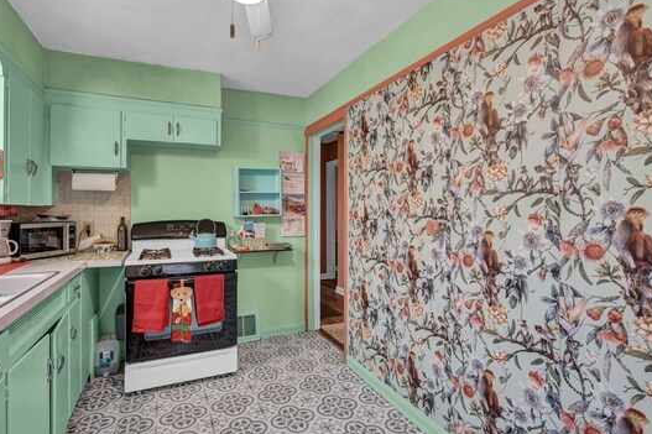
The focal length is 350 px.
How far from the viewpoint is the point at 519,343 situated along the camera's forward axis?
146 cm

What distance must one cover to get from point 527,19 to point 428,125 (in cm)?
65

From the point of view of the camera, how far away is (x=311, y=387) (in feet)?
8.18

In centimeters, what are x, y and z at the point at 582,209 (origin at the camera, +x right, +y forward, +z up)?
(90, 123, 3)

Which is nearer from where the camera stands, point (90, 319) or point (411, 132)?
point (411, 132)

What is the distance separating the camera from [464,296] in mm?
1720

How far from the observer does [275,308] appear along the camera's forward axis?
11.5 feet

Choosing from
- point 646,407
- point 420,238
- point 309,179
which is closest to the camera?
point 646,407

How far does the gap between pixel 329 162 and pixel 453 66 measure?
410 centimetres

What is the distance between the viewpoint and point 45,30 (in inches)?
90.5

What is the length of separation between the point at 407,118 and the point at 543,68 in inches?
33.1

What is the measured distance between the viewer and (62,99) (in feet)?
8.38

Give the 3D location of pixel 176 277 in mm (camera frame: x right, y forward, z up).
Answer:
(-1038, 2454, -422)

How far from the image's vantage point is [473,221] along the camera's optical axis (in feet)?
5.48

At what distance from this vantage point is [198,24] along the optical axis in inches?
87.3

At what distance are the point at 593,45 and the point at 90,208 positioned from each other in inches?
129

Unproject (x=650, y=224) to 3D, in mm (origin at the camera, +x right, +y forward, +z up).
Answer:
(980, 1062, -23)

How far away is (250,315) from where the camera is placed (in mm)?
3396

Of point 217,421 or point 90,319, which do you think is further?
point 90,319

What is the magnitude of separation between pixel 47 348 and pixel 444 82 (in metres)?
2.28

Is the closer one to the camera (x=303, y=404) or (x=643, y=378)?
(x=643, y=378)

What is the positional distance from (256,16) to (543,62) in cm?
123

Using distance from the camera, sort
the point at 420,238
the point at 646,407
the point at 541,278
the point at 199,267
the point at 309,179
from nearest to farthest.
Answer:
1. the point at 646,407
2. the point at 541,278
3. the point at 420,238
4. the point at 199,267
5. the point at 309,179
